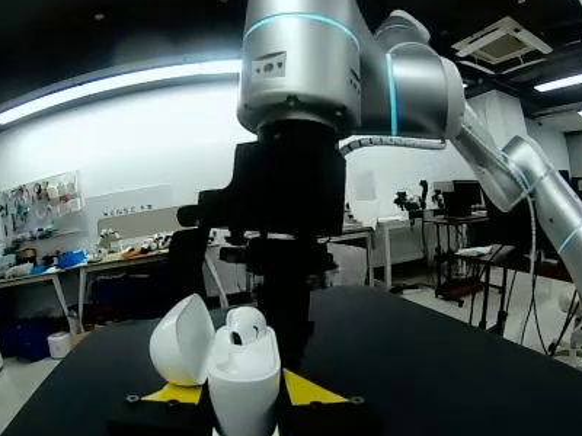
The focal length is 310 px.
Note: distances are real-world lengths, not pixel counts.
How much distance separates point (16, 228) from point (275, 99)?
3707 mm

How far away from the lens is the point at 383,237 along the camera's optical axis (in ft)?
9.85

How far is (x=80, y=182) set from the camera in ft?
8.68

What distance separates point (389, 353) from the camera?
38.8cm

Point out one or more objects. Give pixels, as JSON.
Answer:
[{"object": "case", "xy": [242, 378]}]

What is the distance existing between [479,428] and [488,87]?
16.474ft

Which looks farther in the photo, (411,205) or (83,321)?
(411,205)

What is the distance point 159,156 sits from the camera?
9.490 feet

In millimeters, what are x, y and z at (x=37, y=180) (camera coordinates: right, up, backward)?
(-2709, 513, -2488)

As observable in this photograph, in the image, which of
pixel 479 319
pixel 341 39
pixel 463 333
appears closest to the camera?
pixel 341 39

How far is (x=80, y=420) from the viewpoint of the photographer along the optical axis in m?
0.24

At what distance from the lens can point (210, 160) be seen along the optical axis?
3.02 metres

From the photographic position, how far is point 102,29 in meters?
2.21

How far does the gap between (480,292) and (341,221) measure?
3109 millimetres

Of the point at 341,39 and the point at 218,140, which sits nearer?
the point at 341,39

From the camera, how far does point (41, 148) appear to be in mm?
2524

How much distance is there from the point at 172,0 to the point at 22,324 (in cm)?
332.0

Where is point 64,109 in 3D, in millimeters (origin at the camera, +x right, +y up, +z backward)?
(-2455, 1333, -2615)
